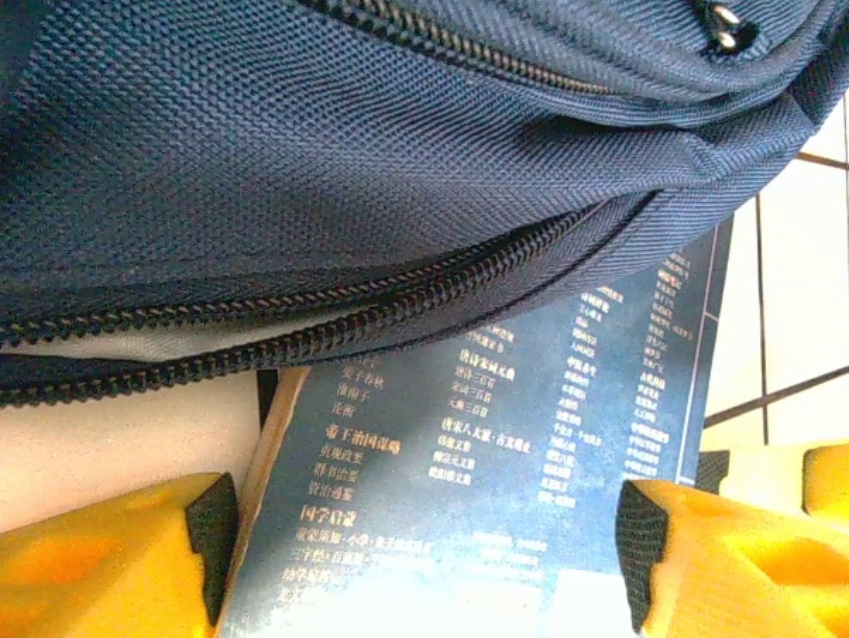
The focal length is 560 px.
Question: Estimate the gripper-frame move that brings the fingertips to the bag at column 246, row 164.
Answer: 2.2 cm to the left / 5.8 cm up / 0.3 cm back

